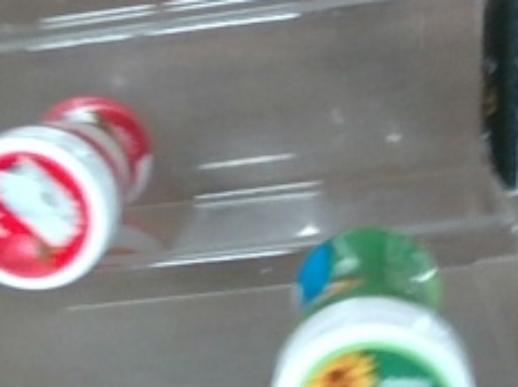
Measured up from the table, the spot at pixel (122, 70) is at 0.00 m.
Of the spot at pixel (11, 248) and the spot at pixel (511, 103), the spot at pixel (511, 103) is lower.
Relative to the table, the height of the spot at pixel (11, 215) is 0.17 m.
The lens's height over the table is 0.44 m.
